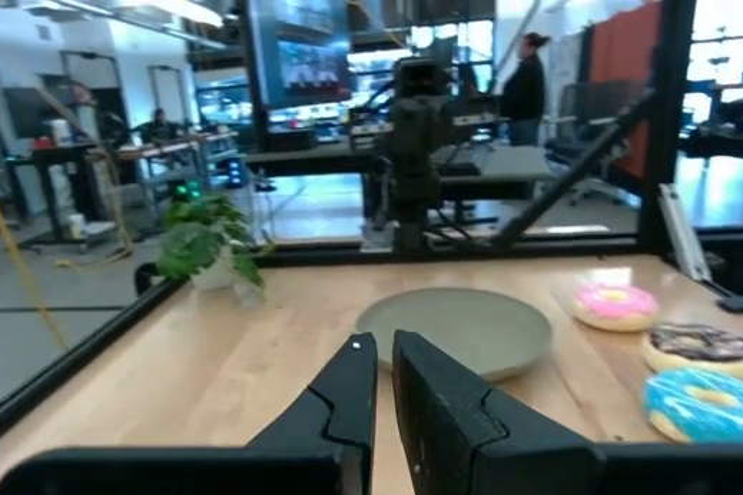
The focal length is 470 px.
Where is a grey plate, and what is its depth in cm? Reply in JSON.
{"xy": [490, 329], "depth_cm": 49.7}
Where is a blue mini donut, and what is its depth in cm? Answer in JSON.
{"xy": [706, 407], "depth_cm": 32.7}
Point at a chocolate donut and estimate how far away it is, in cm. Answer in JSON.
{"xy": [696, 345], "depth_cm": 40.1}
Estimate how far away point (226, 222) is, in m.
0.70
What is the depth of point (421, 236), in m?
0.74
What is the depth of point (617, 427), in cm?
35.2
